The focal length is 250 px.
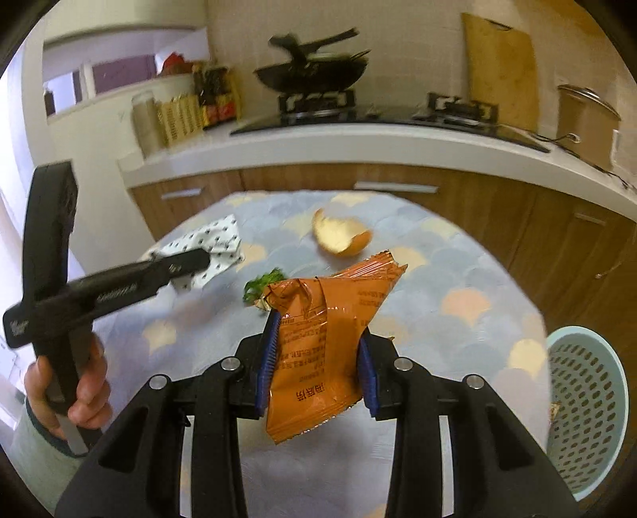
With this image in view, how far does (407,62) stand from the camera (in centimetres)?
62.8

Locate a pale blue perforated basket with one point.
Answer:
[585, 414]

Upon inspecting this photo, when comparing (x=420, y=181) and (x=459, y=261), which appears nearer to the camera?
(x=459, y=261)

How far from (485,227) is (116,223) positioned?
0.901 m

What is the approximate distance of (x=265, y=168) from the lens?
438 mm

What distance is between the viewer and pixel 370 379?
77 mm

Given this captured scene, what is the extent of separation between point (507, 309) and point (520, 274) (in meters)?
0.373

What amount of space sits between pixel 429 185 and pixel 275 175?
28.4 centimetres

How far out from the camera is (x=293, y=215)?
1.199 feet

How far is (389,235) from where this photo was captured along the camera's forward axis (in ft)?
1.026

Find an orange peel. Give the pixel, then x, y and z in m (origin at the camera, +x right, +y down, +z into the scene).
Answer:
(340,239), at (0.028, -0.024, 0.290)

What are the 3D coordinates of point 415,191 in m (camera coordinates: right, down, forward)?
(0.171, -0.119, 0.393)

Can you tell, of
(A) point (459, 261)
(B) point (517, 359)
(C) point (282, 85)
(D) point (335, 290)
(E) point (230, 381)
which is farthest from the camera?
(C) point (282, 85)

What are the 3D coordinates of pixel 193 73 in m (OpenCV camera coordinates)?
(-0.450, -0.673, 0.613)

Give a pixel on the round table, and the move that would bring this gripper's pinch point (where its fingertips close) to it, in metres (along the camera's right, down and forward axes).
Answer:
(458, 279), offset (0.157, -0.015, 0.115)

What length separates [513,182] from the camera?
324 millimetres

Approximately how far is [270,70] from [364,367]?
63.2 cm

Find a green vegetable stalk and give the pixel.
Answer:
[263,285]

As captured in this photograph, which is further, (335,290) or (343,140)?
(343,140)

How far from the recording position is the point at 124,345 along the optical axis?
215 millimetres

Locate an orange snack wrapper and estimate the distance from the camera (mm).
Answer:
[319, 339], 98 mm

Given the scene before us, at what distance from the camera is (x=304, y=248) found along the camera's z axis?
0.312m
